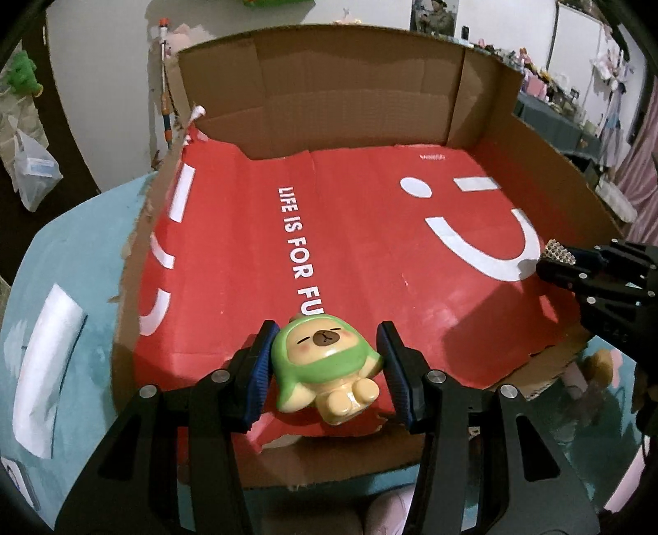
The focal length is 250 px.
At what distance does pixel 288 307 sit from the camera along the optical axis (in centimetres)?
15.0

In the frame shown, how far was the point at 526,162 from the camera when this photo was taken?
0.210 m

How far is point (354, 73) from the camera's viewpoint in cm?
18.9

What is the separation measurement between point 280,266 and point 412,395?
121 mm

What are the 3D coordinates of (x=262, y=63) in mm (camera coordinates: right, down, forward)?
(-55, -172, 164)

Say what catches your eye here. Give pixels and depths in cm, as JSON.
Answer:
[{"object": "open cardboard box", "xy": [350, 103], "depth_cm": 21.6}, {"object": "green hood", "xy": [325, 362], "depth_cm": 8.5}]

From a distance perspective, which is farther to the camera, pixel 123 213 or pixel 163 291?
pixel 123 213

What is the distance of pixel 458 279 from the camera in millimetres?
161

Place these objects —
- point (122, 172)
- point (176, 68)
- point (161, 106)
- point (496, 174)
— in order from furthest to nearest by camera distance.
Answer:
point (122, 172) → point (161, 106) → point (496, 174) → point (176, 68)

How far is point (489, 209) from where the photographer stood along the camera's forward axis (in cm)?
21.1

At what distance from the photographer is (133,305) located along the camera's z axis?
84 millimetres

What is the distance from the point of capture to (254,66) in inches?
6.50

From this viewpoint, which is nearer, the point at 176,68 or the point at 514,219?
the point at 176,68

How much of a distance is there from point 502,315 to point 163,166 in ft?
0.814

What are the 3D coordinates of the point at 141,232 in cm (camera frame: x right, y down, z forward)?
(-9.3, -1.5, 10.2)

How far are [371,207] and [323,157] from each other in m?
0.084

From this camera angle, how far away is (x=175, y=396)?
65mm

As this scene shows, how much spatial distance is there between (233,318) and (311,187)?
134 millimetres
